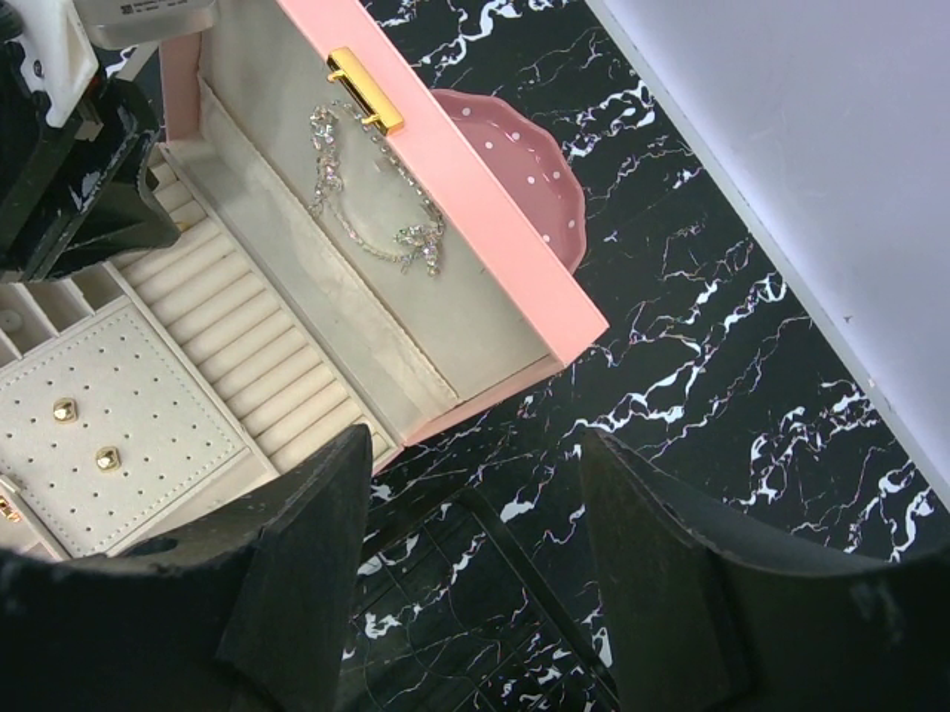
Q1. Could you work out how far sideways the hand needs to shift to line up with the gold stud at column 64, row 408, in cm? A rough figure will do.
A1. 21 centimetres left.

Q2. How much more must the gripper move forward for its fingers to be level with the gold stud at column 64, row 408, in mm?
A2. Around 93 millimetres.

